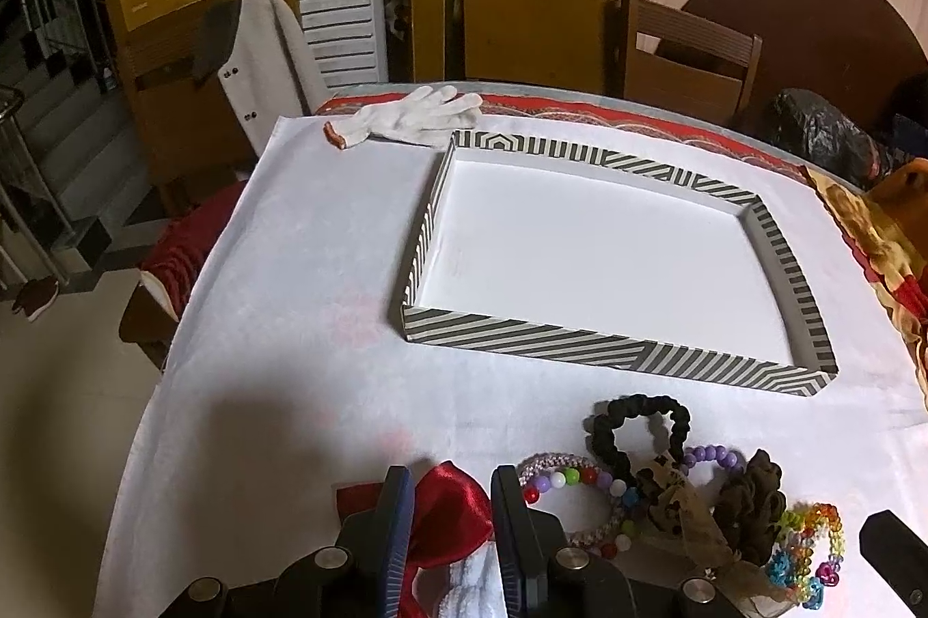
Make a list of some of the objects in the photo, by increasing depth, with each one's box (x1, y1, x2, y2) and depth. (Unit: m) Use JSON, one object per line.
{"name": "brown scrunchie", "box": [713, 449, 786, 566], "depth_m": 0.193}
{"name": "colorful beaded bracelet", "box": [518, 453, 641, 559], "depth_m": 0.221}
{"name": "black hair tie", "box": [590, 394, 690, 486], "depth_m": 0.232}
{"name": "striped box lid", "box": [400, 130, 838, 396], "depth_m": 0.246}
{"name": "white glove", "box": [324, 85, 482, 149], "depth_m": 0.428}

